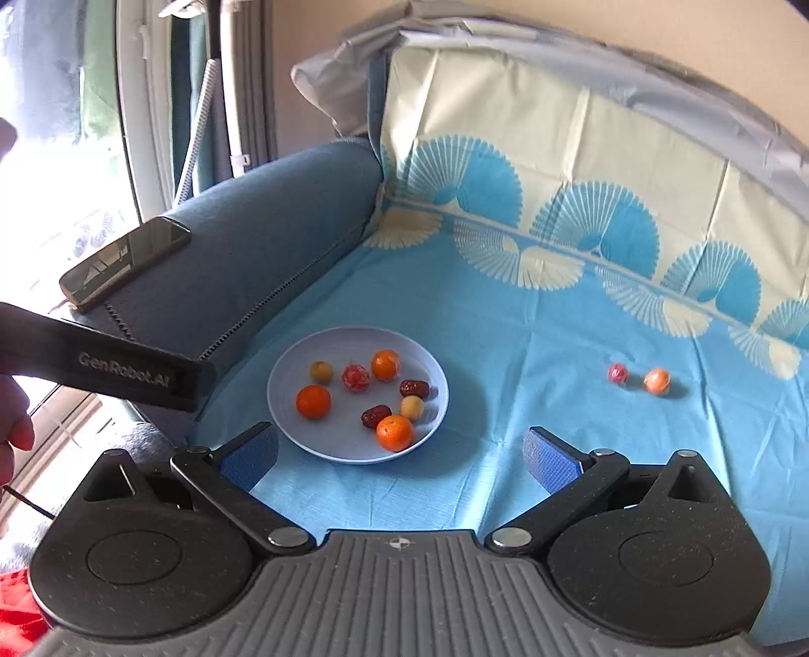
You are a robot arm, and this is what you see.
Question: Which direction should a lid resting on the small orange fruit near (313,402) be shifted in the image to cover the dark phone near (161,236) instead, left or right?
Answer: left

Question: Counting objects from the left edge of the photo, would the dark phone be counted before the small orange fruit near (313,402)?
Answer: yes

